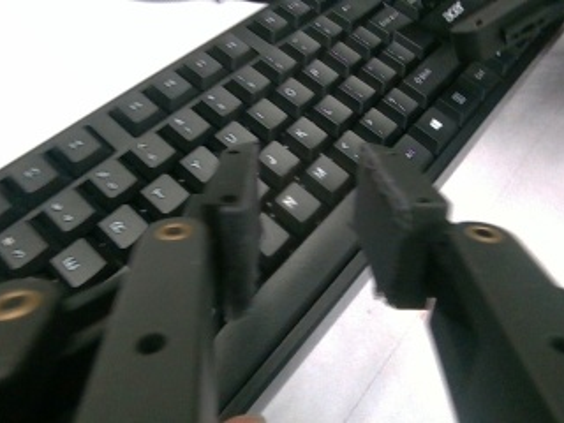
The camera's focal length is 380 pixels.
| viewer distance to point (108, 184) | 6 in. |
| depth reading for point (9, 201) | 5 in. |
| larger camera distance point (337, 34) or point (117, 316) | Point (337, 34). |
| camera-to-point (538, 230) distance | 7 in. |
